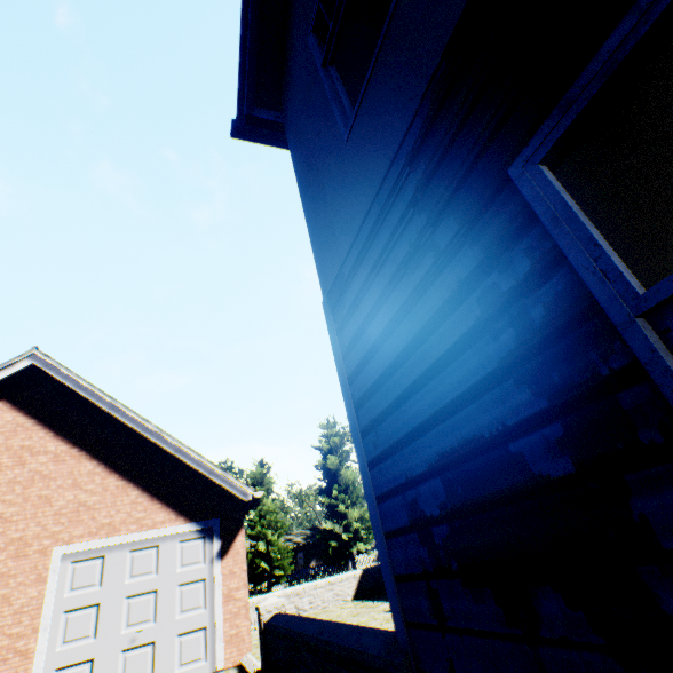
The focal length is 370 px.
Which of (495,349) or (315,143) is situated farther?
(315,143)

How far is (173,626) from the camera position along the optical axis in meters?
8.22

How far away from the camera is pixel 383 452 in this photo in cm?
248

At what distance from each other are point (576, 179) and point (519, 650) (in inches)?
108

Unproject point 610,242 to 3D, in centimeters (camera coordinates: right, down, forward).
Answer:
(246, -85, 322)

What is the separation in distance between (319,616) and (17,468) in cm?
902

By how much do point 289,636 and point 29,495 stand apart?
25.3 feet

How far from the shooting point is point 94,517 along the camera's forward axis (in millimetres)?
8788

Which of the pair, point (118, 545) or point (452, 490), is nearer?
point (452, 490)

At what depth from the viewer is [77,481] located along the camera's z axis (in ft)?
29.8

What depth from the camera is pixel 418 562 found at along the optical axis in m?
2.10

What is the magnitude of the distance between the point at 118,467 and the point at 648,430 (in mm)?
11063

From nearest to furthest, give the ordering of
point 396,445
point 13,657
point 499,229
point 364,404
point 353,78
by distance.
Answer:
point 499,229 → point 396,445 → point 364,404 → point 353,78 → point 13,657

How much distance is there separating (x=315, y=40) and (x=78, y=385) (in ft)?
32.3

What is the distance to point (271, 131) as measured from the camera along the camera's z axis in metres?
5.34

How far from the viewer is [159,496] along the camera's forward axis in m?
9.43

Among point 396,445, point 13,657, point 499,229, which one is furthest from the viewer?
point 13,657

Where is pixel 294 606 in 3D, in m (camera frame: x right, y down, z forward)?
(-1.37, 9.02, 12.33)

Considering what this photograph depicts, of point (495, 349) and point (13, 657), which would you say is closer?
point (495, 349)

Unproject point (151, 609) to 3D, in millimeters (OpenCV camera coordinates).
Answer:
(-4090, 6069, 8259)

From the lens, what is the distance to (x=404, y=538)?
2240mm

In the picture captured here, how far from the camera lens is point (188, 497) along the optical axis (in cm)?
962

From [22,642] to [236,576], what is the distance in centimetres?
410
